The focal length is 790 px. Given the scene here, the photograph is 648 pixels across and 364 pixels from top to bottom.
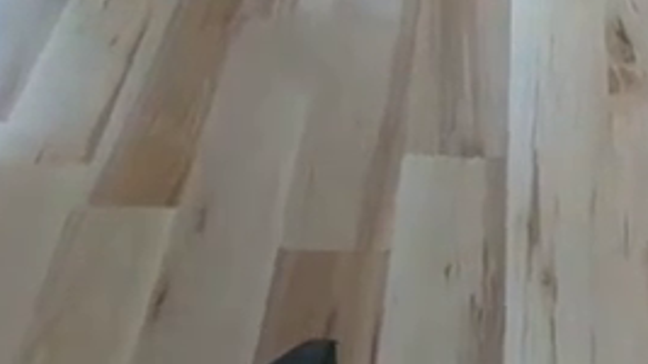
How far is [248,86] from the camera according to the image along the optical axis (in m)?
0.374

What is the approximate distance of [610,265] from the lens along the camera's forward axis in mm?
286

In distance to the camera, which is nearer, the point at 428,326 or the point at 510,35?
the point at 428,326

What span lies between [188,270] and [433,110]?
0.125m

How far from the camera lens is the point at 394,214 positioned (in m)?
0.316

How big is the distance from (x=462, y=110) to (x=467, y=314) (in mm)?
102

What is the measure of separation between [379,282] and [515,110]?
10.4 cm

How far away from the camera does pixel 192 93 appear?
376 mm

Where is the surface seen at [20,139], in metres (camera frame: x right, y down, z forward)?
(-0.132, -0.018, 0.373)

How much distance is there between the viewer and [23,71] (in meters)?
0.401

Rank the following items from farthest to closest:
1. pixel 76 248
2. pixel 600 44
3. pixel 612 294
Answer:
1. pixel 600 44
2. pixel 76 248
3. pixel 612 294

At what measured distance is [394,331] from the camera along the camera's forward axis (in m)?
0.284

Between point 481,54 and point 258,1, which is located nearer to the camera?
point 481,54

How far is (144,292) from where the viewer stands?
12.29 inches

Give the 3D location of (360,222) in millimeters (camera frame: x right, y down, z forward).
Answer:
(15, 16, 317)

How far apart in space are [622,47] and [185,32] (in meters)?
0.210

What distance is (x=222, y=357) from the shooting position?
0.950 feet

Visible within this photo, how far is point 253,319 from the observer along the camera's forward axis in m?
0.297

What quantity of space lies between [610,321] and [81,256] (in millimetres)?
207

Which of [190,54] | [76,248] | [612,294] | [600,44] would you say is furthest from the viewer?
[190,54]

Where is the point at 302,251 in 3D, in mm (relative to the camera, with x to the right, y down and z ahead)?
(-8, 27, 312)

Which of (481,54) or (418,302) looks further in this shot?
(481,54)
